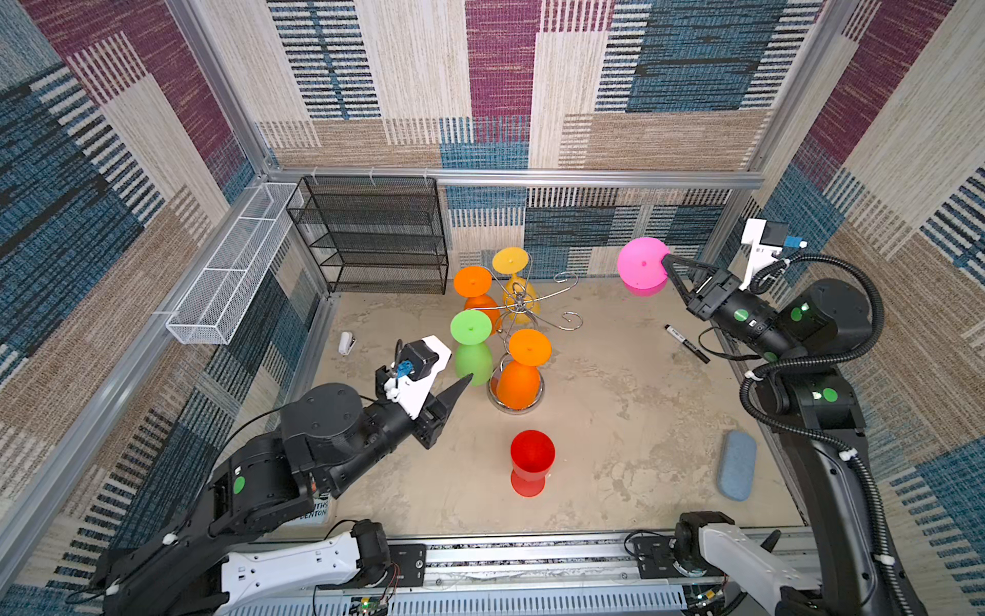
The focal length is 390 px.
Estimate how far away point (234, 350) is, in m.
0.84
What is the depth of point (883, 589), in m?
0.36
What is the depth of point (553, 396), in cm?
98.0
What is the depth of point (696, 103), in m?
0.87
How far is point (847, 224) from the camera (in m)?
0.73
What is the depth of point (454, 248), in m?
1.17
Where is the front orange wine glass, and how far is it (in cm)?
(518, 386), 73.0 cm
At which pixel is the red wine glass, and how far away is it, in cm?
(533, 452), 76.0 cm
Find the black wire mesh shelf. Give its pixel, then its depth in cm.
(368, 234), 112.6 cm
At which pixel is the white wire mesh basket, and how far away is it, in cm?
(214, 306), 72.0 cm
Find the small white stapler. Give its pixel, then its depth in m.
(347, 338), 1.056 m
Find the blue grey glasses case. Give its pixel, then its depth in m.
(737, 462), 0.844 m
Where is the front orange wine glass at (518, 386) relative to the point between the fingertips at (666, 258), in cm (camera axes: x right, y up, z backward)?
-20.6, -21.3, -16.5
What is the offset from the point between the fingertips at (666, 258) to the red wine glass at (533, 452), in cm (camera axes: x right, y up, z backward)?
-17.5, -34.7, -19.5
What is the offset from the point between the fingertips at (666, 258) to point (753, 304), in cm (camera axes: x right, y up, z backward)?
7.9, -6.8, 7.2
